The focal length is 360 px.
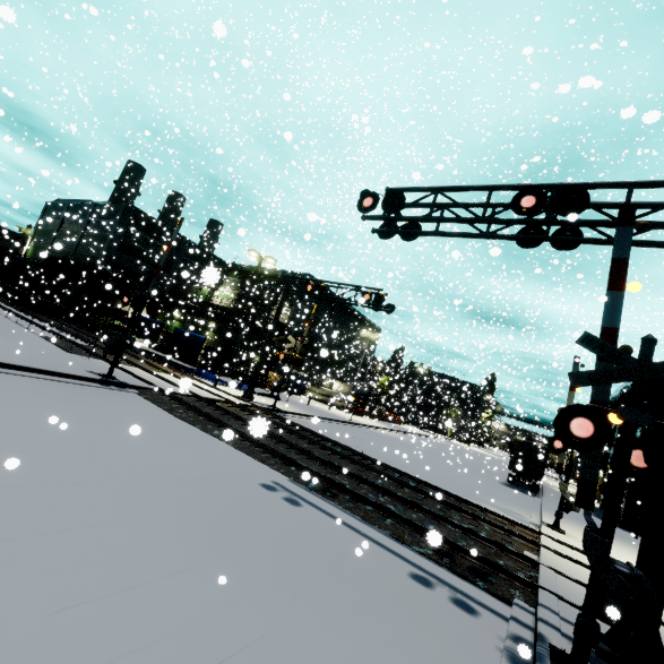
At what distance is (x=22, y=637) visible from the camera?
318 centimetres

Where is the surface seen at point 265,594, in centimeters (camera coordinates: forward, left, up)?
(502, 94, -367)

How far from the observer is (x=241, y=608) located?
4.57m

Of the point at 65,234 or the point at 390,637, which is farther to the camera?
the point at 65,234

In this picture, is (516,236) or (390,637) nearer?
(390,637)

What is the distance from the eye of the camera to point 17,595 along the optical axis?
11.8 feet

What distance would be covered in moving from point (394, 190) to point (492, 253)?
635 cm

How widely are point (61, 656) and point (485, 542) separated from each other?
1048 cm

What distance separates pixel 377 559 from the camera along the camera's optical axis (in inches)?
291

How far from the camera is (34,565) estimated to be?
13.3 feet

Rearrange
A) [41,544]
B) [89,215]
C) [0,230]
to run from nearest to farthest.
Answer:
[41,544] < [89,215] < [0,230]

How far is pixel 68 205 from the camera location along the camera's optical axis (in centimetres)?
4943

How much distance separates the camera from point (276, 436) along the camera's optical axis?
14899mm

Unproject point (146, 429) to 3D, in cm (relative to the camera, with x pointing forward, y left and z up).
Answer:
(1067, 558, -293)

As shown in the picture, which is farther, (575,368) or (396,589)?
(575,368)

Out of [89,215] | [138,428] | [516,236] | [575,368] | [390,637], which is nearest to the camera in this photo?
[390,637]

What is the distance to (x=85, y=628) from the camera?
3493 mm

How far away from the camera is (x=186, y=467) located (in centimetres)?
869

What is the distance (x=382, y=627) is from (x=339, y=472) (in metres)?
7.90

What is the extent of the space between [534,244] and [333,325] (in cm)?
4336

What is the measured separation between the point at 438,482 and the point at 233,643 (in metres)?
16.9

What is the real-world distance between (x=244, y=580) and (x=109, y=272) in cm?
4308

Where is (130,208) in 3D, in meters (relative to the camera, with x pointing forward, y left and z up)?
(41.36, 23.52, 14.31)
